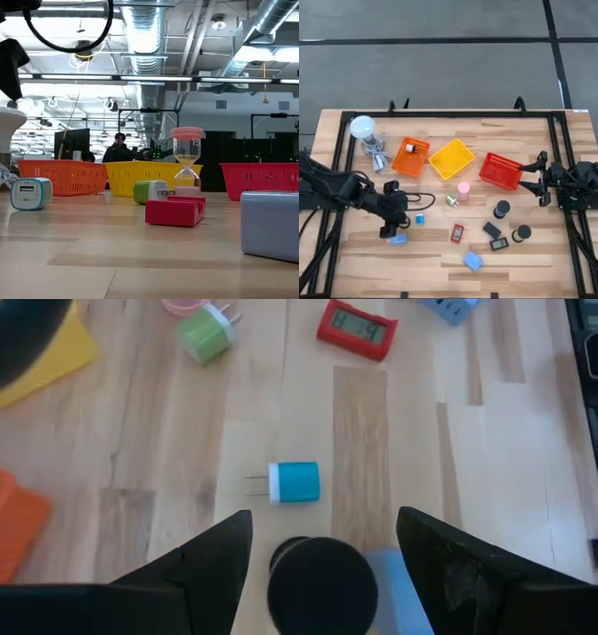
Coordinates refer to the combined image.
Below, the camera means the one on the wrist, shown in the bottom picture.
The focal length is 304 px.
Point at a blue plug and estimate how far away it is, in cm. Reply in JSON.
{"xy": [295, 482], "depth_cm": 20.4}
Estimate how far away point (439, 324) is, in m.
0.277
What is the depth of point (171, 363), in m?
0.245
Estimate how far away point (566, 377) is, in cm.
27.6
